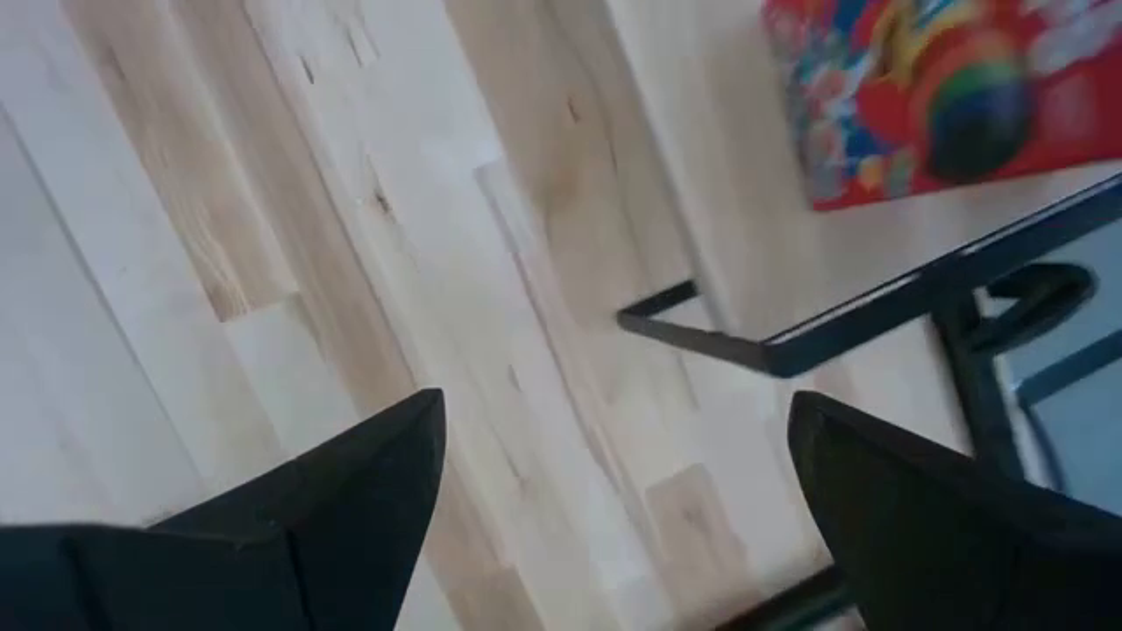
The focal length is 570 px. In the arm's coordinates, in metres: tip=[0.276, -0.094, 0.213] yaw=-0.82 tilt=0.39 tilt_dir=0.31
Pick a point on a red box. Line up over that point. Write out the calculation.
Red box: pixel (949, 93)
Spot straight below the gripper: (520, 347)
Error right in the image ≈ 0.079 m
Error up in the image ≈ 0.070 m
Image right, in the arm's axes = (cos(yaw), sin(yaw)) = (cos(-0.82), sin(-0.82)) = (0.682, -0.731)
Image up, in the arm's axes = (-sin(yaw), cos(yaw)) = (0.731, 0.682)
Move = error right · image right + error up · image up = 0.079 · (0.682, -0.731) + 0.070 · (0.731, 0.682) = (0.105, -0.010) m
Goal = tip + move = (0.276, -0.094) + (0.105, -0.010) = (0.381, -0.104) m
Length of the move = √(0.105² + (-0.010)²) = 0.105 m
Lined up before moving (within 0.02 m)? 0.105 ≥ 0.02, so no
